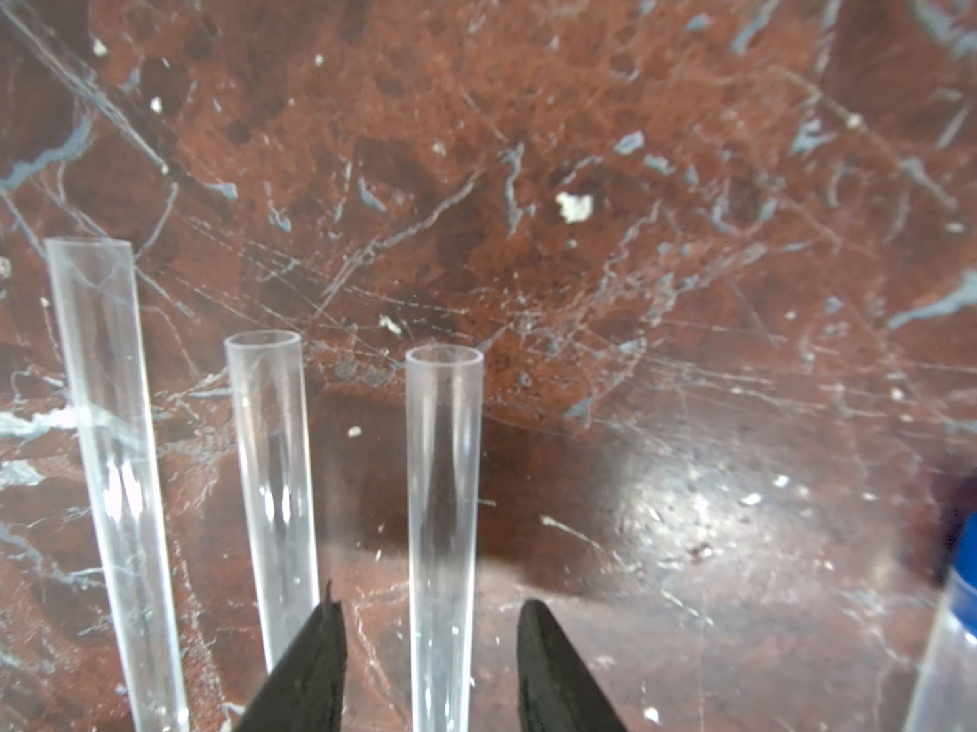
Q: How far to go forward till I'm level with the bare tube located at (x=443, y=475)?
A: 2 centimeters
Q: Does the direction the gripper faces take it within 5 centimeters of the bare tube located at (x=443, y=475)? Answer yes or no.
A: yes
